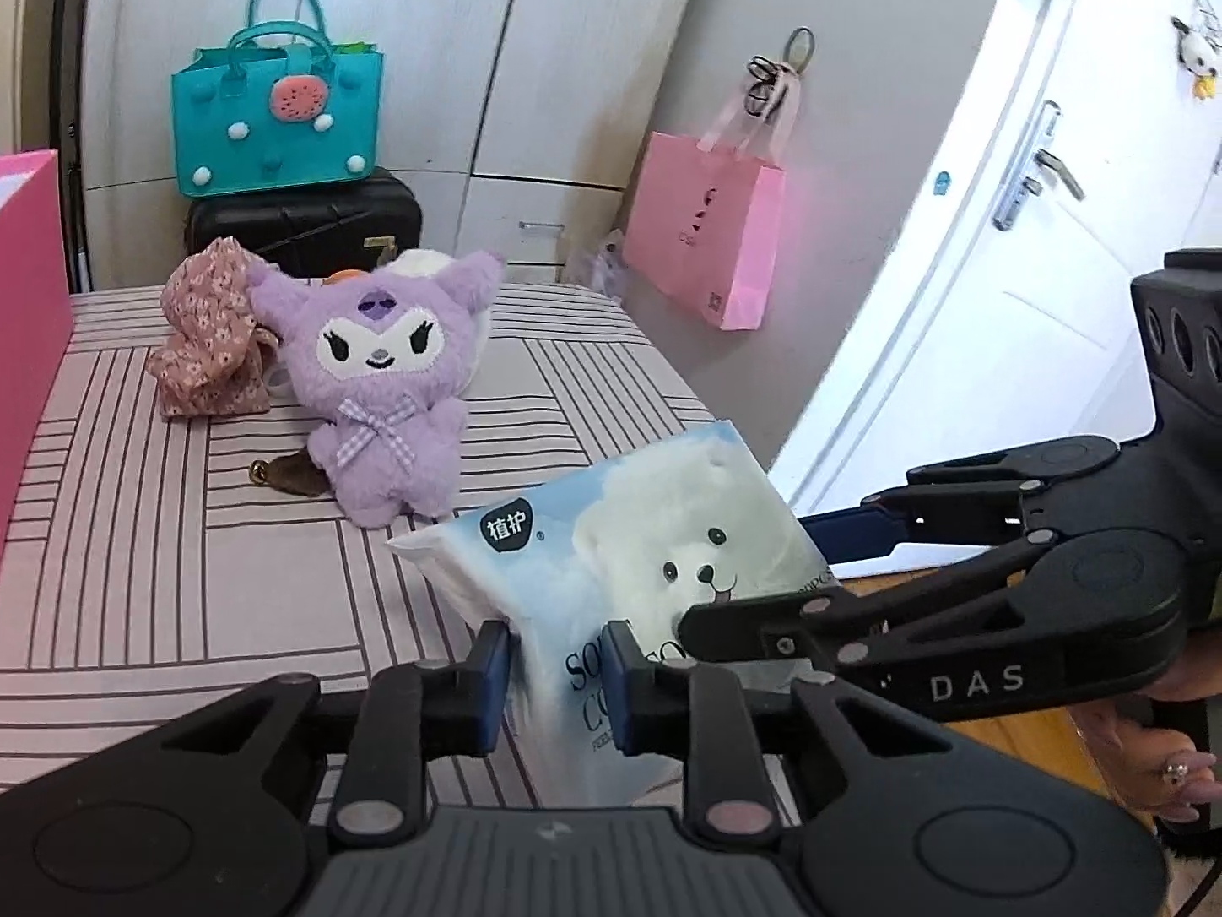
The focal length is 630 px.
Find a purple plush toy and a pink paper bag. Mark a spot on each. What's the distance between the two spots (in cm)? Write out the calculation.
Purple plush toy: at (380, 350), depth ≈ 22.9 cm
Pink paper bag: at (704, 225), depth ≈ 90.1 cm
Offset across the image ≈ 46.9 cm
Depth offset = 90.1 - 22.9 = 67.2 cm
Straight-line distance = √(offset across the image² + depth offset²) = √(46.9² + 67.2²) = 81.9 cm
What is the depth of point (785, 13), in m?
0.754
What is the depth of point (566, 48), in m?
0.928
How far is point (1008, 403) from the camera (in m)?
0.974
